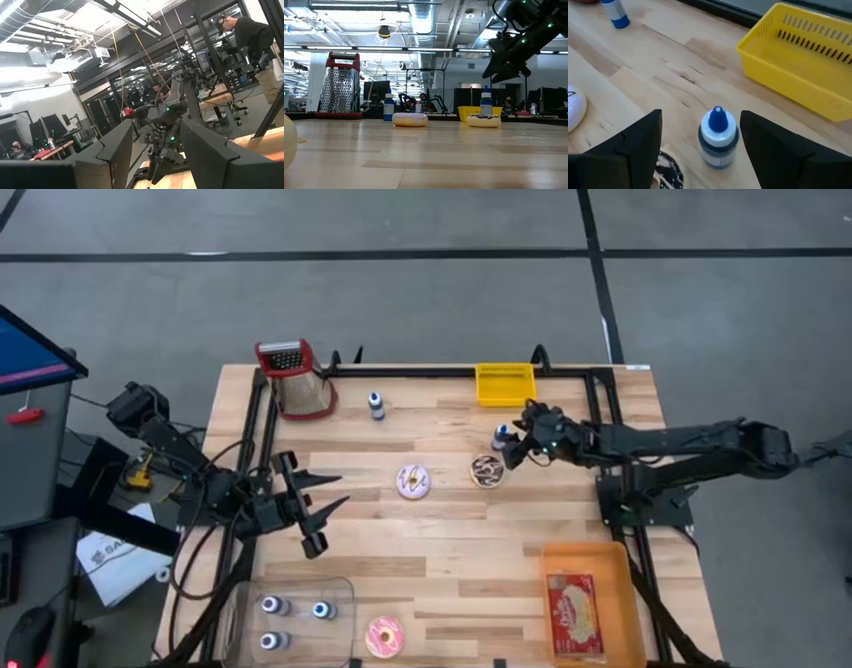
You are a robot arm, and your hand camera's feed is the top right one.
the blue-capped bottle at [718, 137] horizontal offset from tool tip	right 1.5cm
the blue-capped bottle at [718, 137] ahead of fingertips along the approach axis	2.4cm
